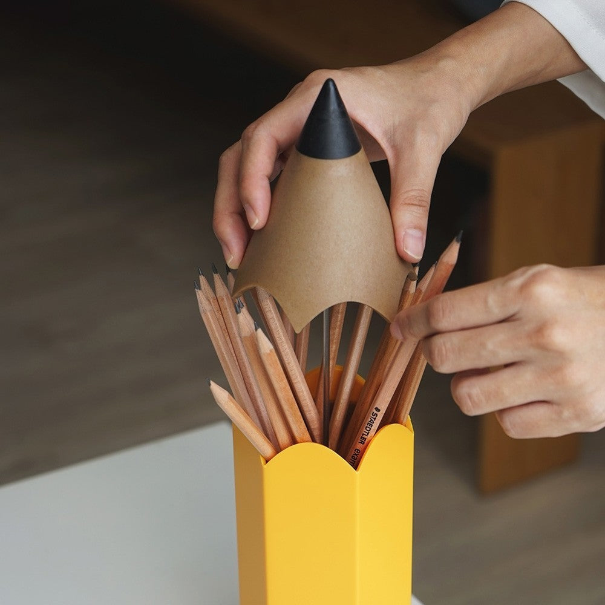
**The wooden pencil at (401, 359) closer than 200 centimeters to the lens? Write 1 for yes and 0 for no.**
1

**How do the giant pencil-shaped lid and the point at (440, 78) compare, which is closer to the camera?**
giant pencil-shaped lid

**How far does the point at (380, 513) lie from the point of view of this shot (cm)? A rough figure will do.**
75

